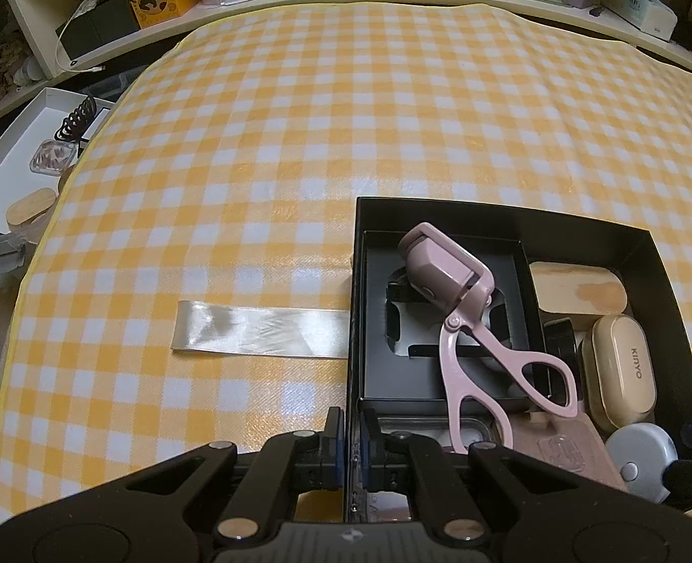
| point (x=534, y=67) depth value | 14.5in |
| camera range gap point (x=510, y=160) over point (x=278, y=330) | 2.6in |
| point (x=268, y=222) z distance from camera | 10.9in |
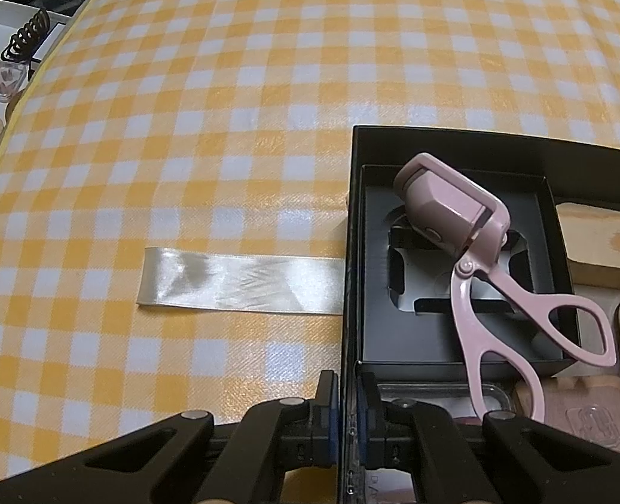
| point (x=73, y=437) depth value | 8.3in |
| camera range gap point (x=186, y=28) over point (x=313, y=128) | 2.5in |
| point (x=84, y=262) z distance from camera | 10.1in |
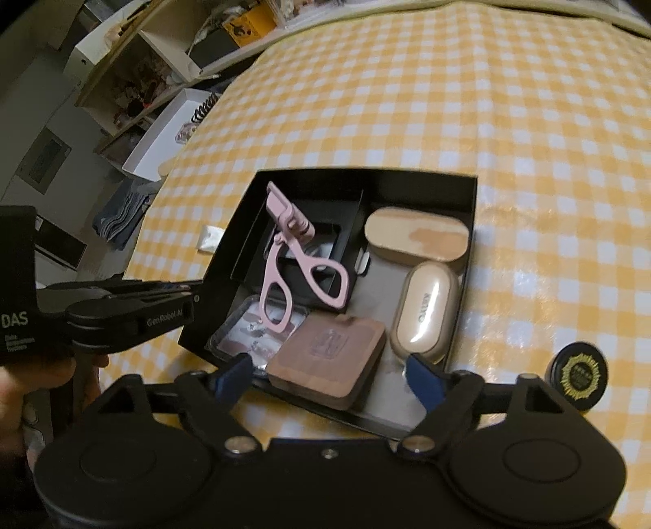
| point (x=383, y=455) depth value | 2.1in |
| camera range gap point (x=124, y=360) over point (x=121, y=393) | 11.1in |
| point (x=119, y=250) z distance from camera | 40.0in |
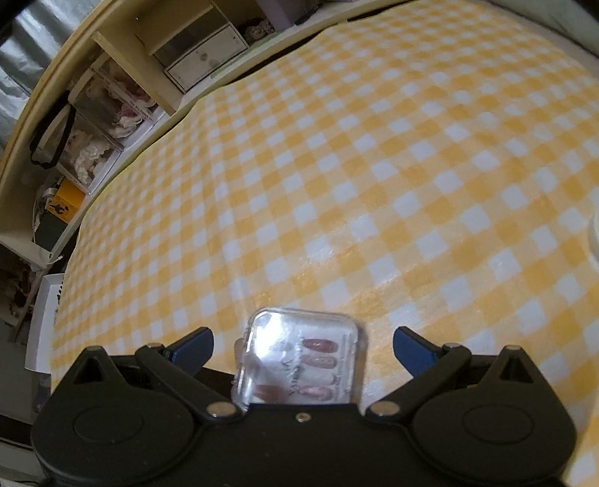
| point (x=127, y=314) depth value | 11.5in |
| camera range gap point (x=317, y=163) over point (x=334, y=369) | 3.7in |
| point (x=531, y=141) z distance from camera | 6.5in |
